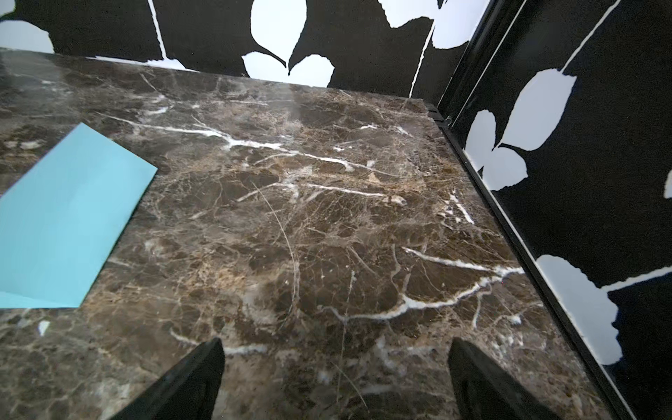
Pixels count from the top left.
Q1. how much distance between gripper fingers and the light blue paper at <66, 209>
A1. 20.0 centimeters

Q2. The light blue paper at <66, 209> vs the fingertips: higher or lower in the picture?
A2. higher

